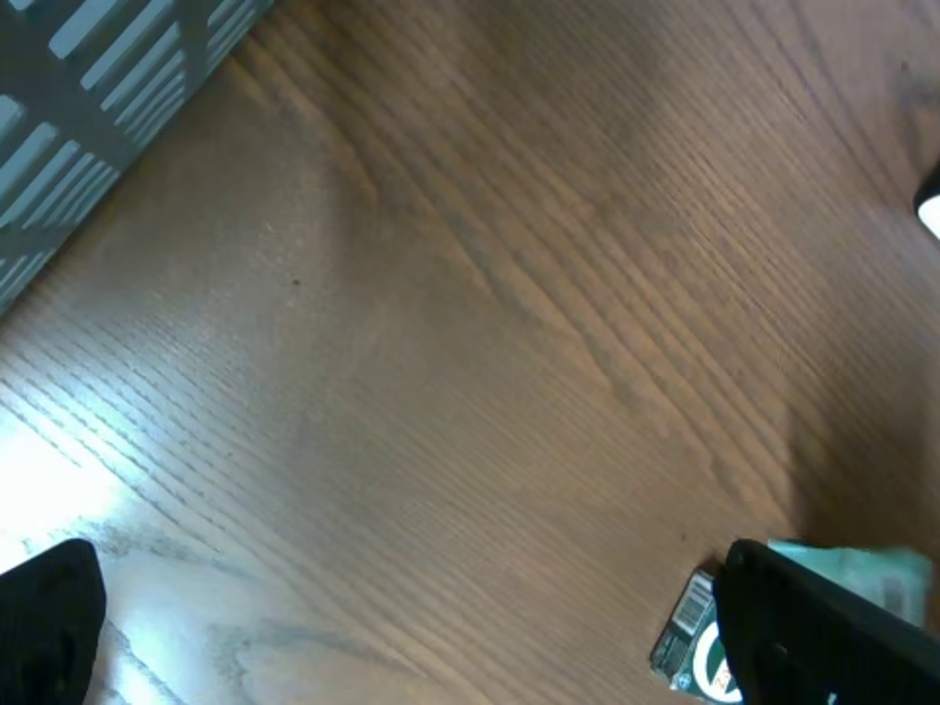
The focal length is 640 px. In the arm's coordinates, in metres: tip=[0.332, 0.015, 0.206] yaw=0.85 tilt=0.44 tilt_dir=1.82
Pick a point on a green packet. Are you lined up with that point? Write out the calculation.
Green packet: at (884, 576)
Spot straight below the gripper: (286, 381)
Gap right in the image ≈ 0.370 m
Gap up in the image ≈ -0.135 m
Image right, in the arm's axes = (cos(yaw), sin(yaw)) = (cos(0.85), sin(0.85)) = (0.660, 0.751)
Image up, in the arm's axes = (-sin(yaw), cos(yaw)) = (-0.751, 0.660)
Move = gap right × image right + gap up × image up = 0.370 × (0.660, 0.751) + (-0.135) × (-0.751, 0.660) = (0.346, 0.189) m
Goal = tip + move = (0.332, 0.015) + (0.346, 0.189) = (0.678, 0.204) m
Length of the move = √(0.346² + 0.189²) = 0.394 m
Lined up (within 0.02 m)? 0.394 ≥ 0.02, so no
